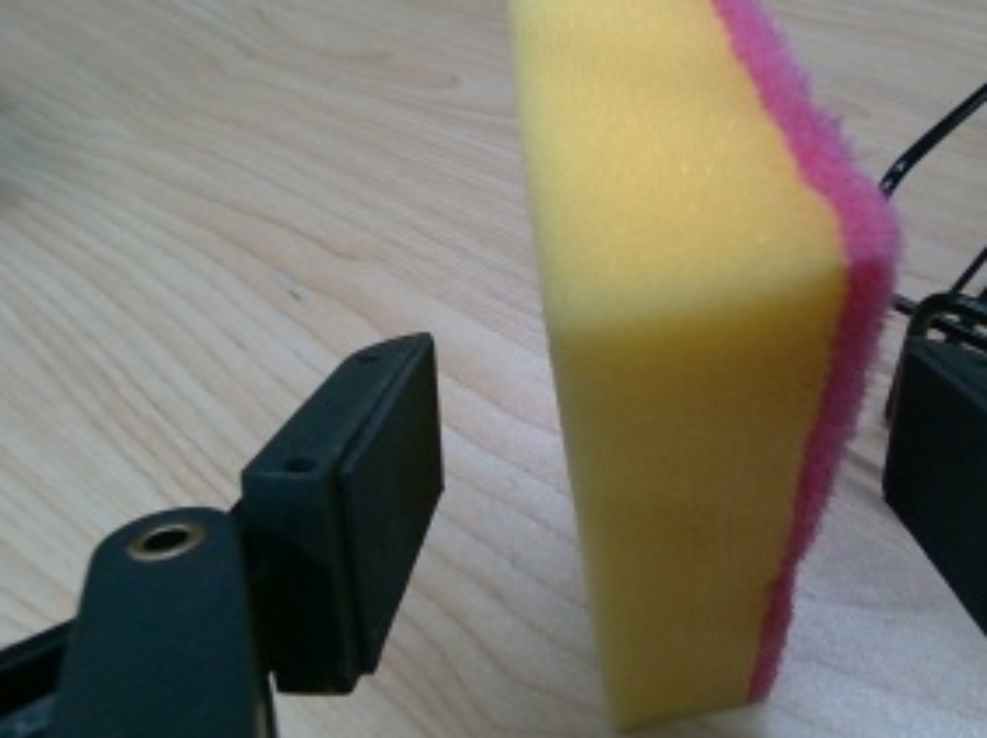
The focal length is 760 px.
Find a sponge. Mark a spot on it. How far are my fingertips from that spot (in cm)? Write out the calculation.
Where the fingertips would meet: pixel (664, 407), depth: about 11.2 cm
Sponge: pixel (715, 239), depth: about 6.3 cm
Ahead = object depth - fingertip depth = 6.3 - 11.2 = -4.9 cm
Right of the fingertips: about 0.0 cm
Down from the fingertips: about -1.7 cm
Total distance = sqrt(ahead^2 + right^2 + down^2) = sqrt((-4.9)^2 + 0.0^2 + (-1.7)^2) = 5.2 cm
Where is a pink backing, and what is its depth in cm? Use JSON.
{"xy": [813, 134], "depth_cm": 7.1}
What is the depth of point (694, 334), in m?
0.06
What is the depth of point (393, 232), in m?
0.24
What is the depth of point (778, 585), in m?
0.10
